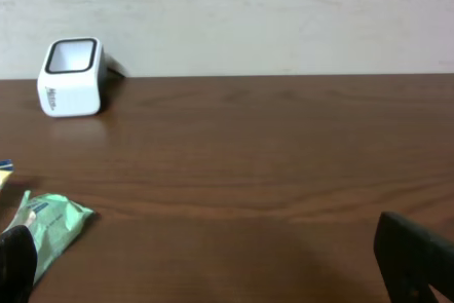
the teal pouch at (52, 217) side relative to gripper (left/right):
left
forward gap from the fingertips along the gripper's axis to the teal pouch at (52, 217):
157 millimeters
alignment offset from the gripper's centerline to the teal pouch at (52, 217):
left by 126 millimeters; down by 118 millimeters
